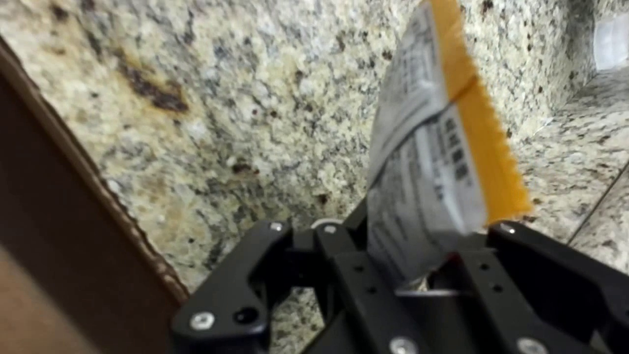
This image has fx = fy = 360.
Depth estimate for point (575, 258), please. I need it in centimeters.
The depth is 10.9 cm.
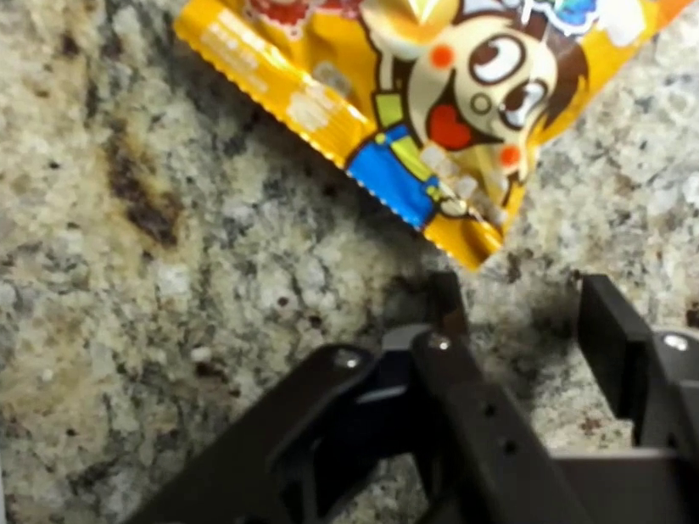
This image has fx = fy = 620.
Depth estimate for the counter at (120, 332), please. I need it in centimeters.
The depth is 17.1 cm.
